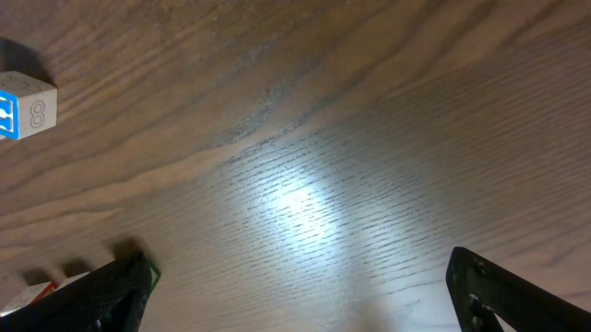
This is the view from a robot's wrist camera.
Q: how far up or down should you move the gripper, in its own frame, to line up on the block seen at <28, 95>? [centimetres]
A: 3.4cm up
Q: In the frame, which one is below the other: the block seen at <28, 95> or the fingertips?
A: the fingertips
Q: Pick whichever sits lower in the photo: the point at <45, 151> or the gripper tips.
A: the gripper tips
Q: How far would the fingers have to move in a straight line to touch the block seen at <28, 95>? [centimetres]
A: 19.9cm
